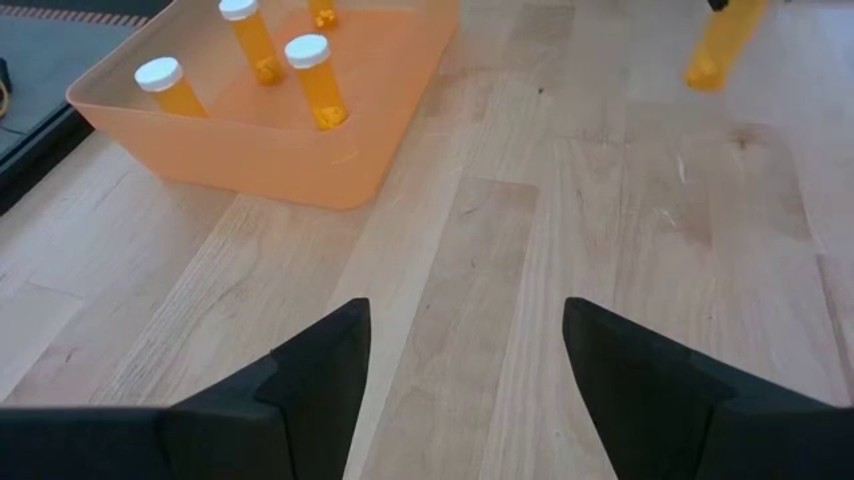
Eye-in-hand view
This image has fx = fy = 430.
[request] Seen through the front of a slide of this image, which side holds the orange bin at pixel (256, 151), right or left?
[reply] left
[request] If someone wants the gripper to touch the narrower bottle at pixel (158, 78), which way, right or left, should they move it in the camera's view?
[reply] left
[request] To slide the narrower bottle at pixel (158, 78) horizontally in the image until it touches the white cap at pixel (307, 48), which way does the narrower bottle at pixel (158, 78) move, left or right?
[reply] right
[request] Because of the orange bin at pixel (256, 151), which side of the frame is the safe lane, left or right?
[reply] right
